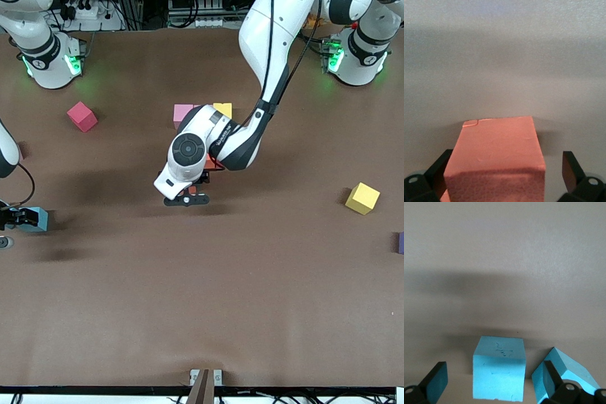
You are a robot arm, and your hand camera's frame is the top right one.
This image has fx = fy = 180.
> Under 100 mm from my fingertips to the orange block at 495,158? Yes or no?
yes
